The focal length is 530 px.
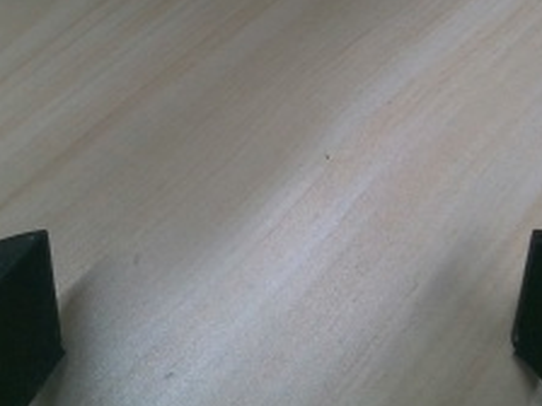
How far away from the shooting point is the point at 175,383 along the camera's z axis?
9.7 centimetres

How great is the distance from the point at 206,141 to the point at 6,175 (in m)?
0.047

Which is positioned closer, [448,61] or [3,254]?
[3,254]

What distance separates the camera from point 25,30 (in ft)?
0.455

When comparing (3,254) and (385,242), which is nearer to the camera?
(3,254)

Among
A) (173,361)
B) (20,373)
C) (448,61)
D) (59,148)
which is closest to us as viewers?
(20,373)

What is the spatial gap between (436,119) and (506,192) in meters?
0.024

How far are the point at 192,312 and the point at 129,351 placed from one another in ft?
0.047

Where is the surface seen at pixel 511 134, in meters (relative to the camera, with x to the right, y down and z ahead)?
(0.058, -0.017, 0.131)

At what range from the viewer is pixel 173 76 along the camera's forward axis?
134mm

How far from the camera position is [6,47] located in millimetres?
135

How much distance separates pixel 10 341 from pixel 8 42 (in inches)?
3.78

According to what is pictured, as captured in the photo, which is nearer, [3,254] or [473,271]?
[3,254]

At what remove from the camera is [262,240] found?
11.3 centimetres

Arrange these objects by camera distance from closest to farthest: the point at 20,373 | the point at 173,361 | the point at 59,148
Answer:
the point at 20,373 < the point at 173,361 < the point at 59,148

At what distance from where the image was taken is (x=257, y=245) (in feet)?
0.367

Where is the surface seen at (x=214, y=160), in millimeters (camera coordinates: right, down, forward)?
(-13, -10, 122)

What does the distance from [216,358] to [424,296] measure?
4.4 centimetres

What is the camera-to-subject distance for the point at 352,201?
119mm

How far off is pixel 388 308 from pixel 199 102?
0.217 ft

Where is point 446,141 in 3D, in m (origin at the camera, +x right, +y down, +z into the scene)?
(0.042, -0.015, 0.129)

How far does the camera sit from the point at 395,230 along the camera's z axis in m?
0.116

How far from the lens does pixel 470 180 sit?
4.88 inches
